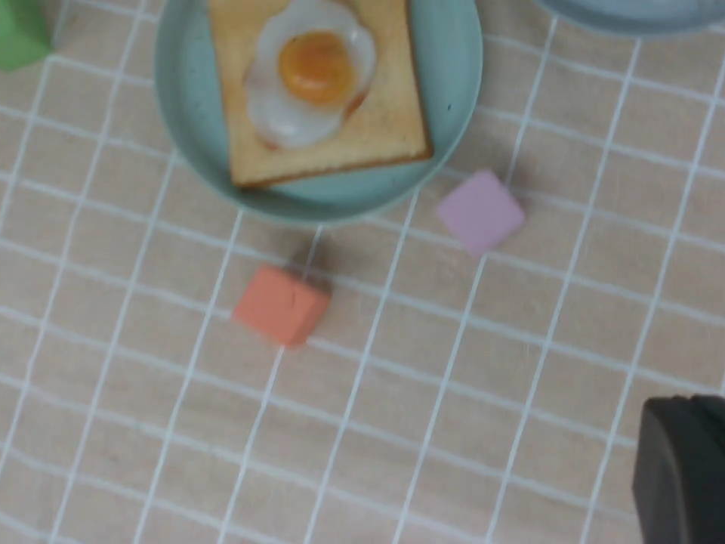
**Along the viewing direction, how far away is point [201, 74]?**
0.425 m

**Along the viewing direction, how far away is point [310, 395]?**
0.403 m

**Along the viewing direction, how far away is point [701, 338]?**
0.364 m

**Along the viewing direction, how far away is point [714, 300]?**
0.365 m

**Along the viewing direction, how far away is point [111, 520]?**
0.420 m

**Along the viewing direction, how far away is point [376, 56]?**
0.385 m

